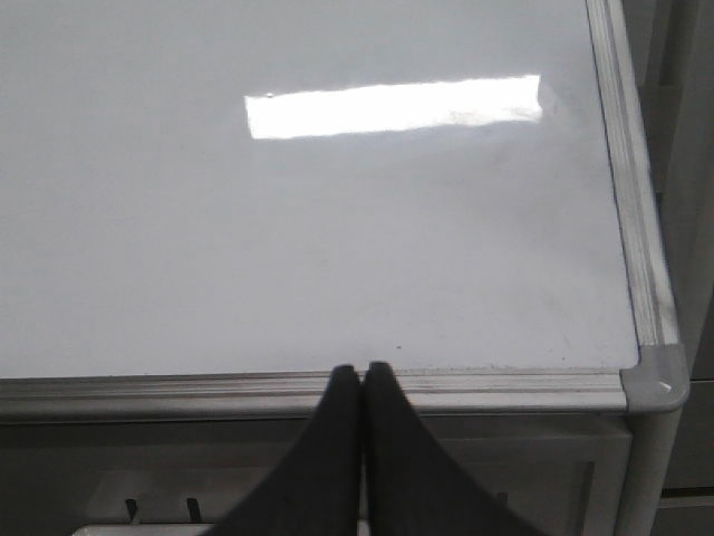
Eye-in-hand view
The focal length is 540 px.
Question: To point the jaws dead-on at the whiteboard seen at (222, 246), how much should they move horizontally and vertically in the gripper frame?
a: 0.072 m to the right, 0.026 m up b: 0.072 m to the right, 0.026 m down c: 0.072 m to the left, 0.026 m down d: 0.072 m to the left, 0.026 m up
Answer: c: 0.072 m to the left, 0.026 m down

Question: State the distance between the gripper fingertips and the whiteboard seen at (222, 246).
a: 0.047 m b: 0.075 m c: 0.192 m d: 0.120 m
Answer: c: 0.192 m

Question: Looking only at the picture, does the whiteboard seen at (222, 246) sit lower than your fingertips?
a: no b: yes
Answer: a: no

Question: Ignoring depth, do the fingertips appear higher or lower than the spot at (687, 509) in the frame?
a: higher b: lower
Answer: a: higher

